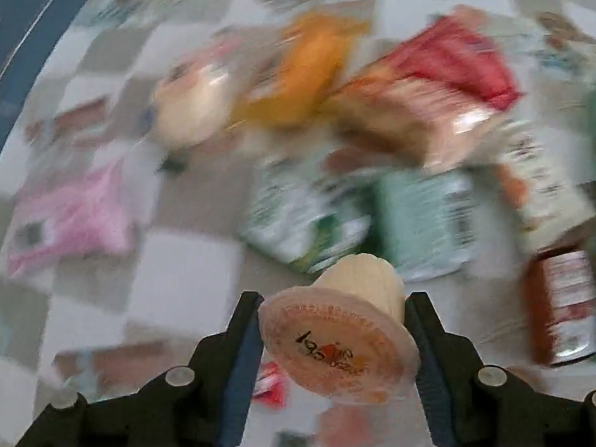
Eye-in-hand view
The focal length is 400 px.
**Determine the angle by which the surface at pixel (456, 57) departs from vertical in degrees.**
75 degrees.

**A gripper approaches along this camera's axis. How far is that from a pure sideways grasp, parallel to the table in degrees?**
71 degrees.

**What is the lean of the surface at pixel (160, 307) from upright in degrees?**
90 degrees.

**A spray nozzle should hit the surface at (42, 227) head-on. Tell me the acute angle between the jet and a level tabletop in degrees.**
77 degrees.

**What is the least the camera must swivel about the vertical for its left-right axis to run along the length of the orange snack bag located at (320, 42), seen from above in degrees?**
59 degrees.

